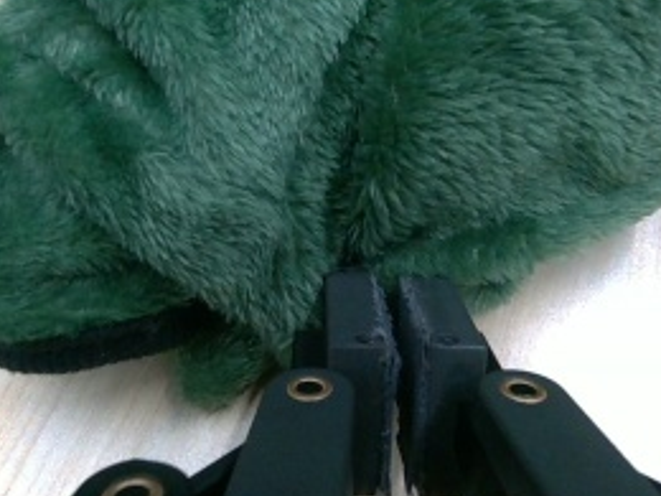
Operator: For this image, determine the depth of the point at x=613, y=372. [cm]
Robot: Roughly 10.9 cm.
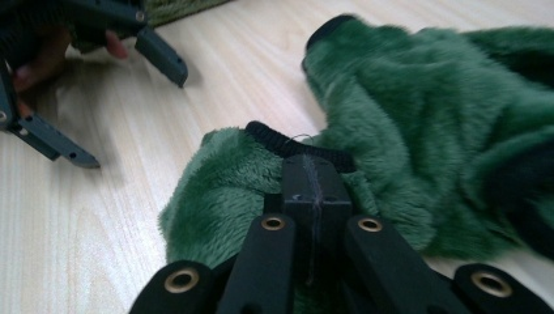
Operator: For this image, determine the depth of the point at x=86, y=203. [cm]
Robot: Roughly 16.5 cm.
